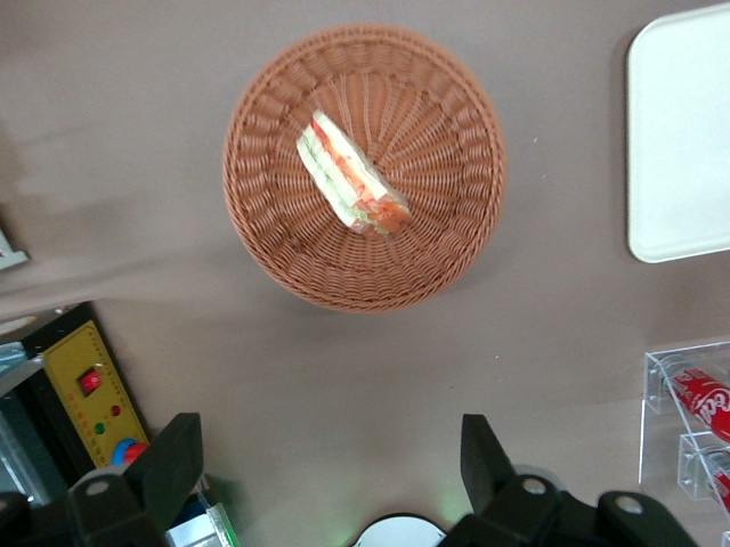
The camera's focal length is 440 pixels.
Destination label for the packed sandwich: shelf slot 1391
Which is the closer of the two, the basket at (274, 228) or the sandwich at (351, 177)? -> sandwich
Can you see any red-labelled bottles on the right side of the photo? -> Yes, there are red-labelled bottles on the right side.
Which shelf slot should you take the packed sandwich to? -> Shelf slot 1391
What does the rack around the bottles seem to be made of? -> The rack seems to be made of clear plastic.
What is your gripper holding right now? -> My gripper isn't holding anything.
